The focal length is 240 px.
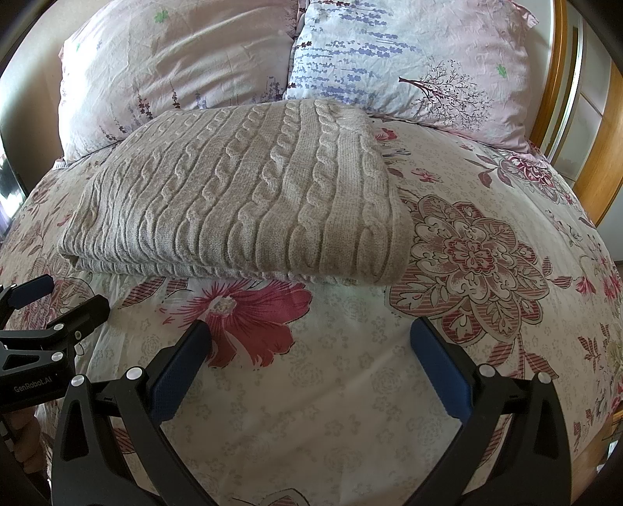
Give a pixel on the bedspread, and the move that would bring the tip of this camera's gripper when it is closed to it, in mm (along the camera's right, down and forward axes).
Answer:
(487, 253), offset (127, -36, 12)

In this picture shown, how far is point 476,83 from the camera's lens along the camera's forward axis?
0.206 meters

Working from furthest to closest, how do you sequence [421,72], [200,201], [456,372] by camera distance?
[421,72], [200,201], [456,372]

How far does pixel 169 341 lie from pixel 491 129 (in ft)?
1.409

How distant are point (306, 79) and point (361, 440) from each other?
1.190ft

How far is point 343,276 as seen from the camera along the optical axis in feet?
0.308

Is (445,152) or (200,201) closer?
(200,201)

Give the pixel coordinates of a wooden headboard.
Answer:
(584, 156)

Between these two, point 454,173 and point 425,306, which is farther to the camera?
point 454,173

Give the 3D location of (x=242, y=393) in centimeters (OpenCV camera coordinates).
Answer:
(-3.0, 6.3, 9.1)

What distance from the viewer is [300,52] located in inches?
9.79

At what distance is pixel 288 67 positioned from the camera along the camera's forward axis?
0.915ft

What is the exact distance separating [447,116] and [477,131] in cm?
5.5

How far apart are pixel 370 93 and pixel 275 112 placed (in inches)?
6.31

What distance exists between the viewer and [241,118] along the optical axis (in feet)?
0.535

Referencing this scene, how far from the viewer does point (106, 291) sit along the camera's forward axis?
4.87 inches

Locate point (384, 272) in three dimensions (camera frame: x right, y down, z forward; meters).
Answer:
(0.029, 0.008, 0.091)

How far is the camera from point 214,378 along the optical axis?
0.311 ft

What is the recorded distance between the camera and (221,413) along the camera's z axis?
84 mm
